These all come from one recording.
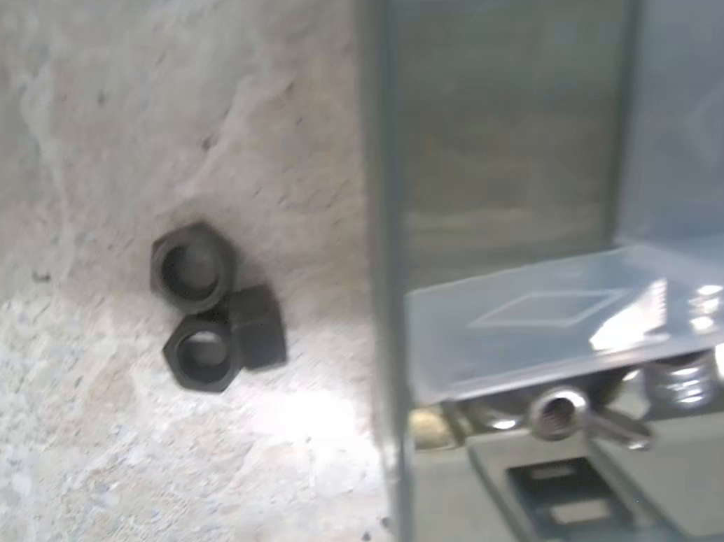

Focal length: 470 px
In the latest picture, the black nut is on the left.
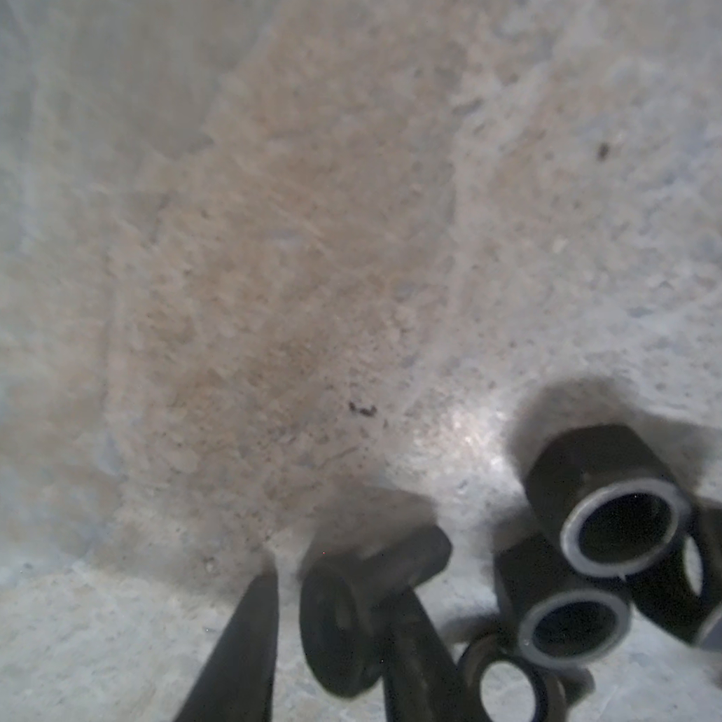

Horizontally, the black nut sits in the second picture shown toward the right.
